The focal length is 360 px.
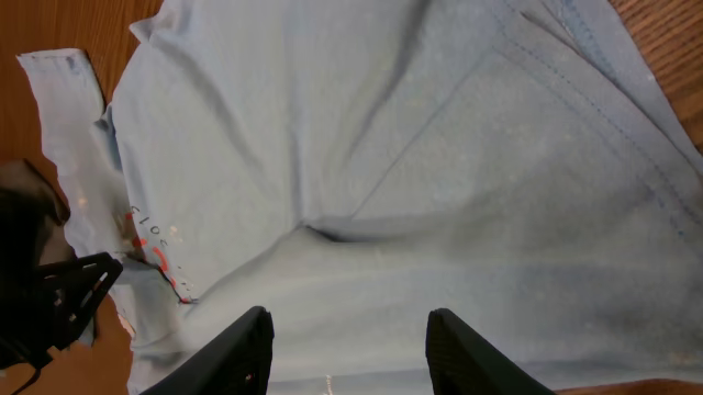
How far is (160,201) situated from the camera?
0.37m

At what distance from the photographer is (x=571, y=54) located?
14.0cm

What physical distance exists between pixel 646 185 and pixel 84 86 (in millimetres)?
494

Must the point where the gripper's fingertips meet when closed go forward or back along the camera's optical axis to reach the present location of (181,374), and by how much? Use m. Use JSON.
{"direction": "back", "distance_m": 0.036}

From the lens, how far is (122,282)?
20.43 inches

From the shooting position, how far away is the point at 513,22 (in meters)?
0.15

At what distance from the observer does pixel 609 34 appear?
0.13 metres

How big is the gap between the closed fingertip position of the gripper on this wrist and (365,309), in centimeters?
16.4

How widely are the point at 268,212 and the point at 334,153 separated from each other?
0.282 ft

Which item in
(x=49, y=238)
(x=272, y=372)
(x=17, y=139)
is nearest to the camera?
(x=272, y=372)

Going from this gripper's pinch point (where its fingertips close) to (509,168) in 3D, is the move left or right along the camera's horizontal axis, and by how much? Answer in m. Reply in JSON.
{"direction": "right", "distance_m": 0.076}

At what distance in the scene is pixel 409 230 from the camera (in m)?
0.21

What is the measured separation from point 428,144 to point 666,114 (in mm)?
94

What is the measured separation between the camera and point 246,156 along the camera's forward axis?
271 millimetres

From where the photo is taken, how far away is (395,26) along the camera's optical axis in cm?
17.6

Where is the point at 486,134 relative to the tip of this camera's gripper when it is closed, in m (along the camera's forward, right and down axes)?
(0.074, 0.065, -0.064)

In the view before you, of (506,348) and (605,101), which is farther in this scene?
(506,348)

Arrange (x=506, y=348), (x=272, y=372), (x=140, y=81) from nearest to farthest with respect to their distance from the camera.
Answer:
(x=506, y=348)
(x=140, y=81)
(x=272, y=372)

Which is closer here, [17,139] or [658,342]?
[658,342]

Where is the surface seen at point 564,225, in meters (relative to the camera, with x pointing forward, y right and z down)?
(0.161, 0.098, 0.013)

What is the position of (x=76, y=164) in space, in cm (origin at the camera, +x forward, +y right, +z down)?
(47.7, -36.8, -4.3)

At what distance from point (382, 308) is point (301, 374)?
138 mm

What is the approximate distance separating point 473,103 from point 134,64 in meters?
0.30

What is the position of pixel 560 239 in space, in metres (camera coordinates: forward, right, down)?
(0.164, 0.099, 0.020)

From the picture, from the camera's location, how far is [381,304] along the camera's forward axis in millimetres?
241

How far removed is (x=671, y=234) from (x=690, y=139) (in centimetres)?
3.8

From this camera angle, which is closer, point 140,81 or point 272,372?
point 140,81
